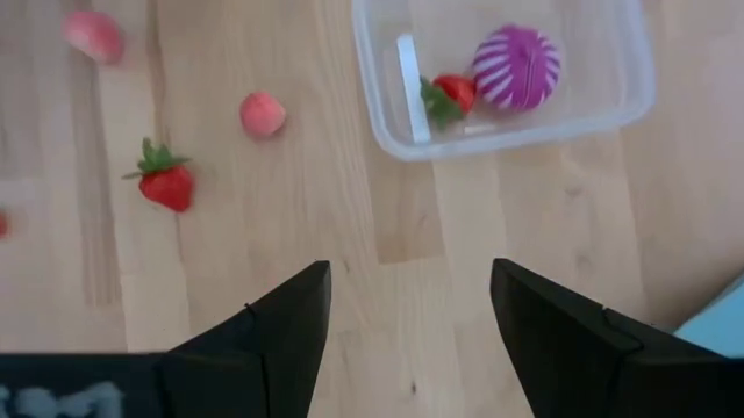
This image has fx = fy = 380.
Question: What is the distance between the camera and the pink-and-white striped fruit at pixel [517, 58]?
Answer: Maybe 23.4 centimeters.

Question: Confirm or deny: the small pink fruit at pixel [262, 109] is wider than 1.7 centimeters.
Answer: yep

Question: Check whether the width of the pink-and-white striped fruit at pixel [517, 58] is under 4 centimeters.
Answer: nope

